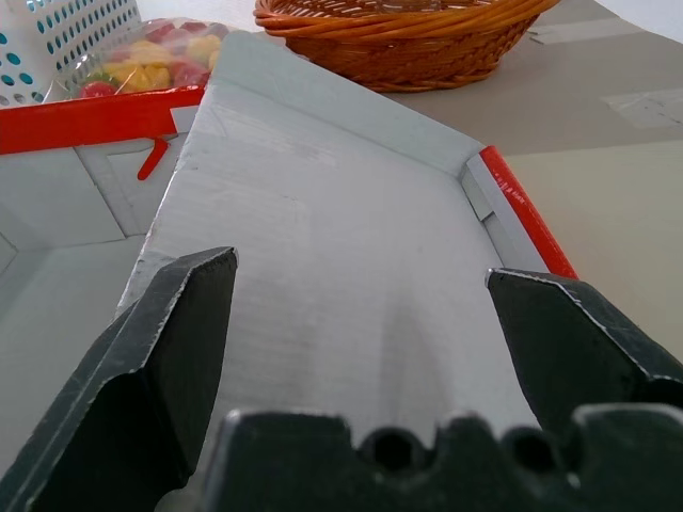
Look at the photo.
(1) Report the depth value at the spot at pixel (358, 257).
Solution: About 0.137 metres.
(2) What's the distance from my viewpoint to the spot at pixel (367, 97)?
Solution: About 0.193 metres.
(3) Find the depth of the spot at pixel (206, 98).
Solution: About 0.163 metres.
